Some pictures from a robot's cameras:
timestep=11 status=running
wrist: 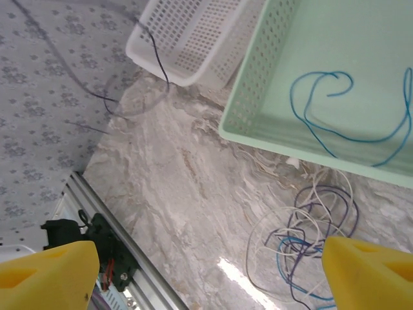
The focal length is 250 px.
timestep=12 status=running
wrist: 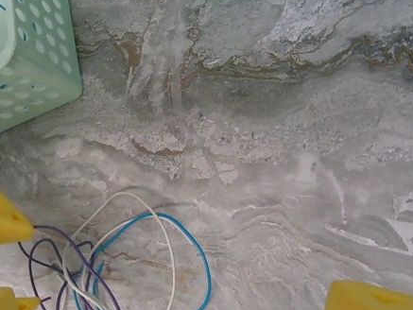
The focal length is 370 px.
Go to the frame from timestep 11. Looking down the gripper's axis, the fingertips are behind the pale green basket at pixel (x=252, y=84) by 0.329 metres.
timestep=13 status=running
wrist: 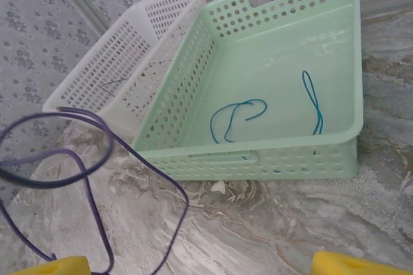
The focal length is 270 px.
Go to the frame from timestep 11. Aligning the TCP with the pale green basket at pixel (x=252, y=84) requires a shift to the right.
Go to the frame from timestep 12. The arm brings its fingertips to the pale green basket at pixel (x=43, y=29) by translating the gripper 0.085 metres left, 0.047 metres up and 0.196 metres forward.
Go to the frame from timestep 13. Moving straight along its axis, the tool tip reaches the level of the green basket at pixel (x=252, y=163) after 0.188 metres.
